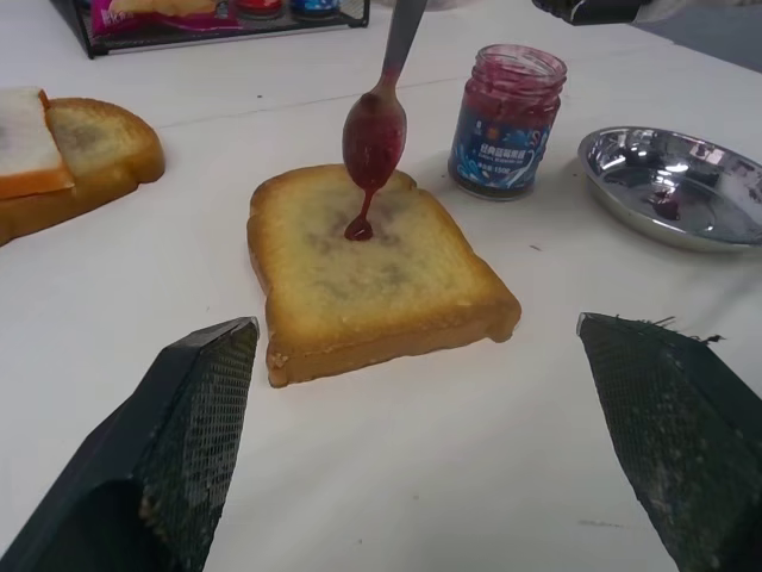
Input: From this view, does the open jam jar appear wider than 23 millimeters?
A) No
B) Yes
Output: B)
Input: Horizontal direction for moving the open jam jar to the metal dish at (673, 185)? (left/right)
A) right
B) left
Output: A)
